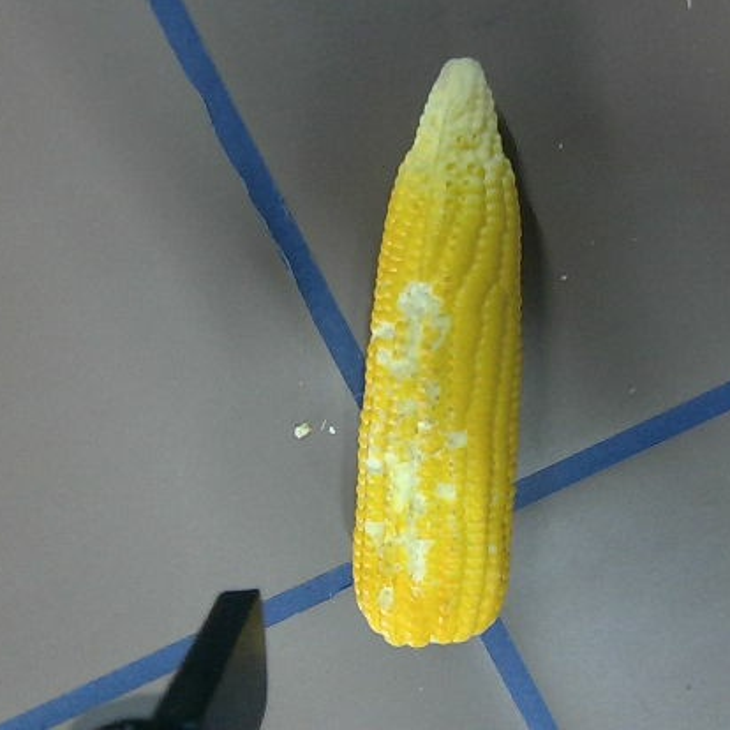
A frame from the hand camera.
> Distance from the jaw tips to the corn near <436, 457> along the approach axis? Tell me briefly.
The corn near <436, 457>: 8.4 cm.
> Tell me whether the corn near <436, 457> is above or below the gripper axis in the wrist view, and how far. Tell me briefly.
Should be 0.4 cm up.
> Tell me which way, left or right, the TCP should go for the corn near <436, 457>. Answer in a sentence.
I'd say left.
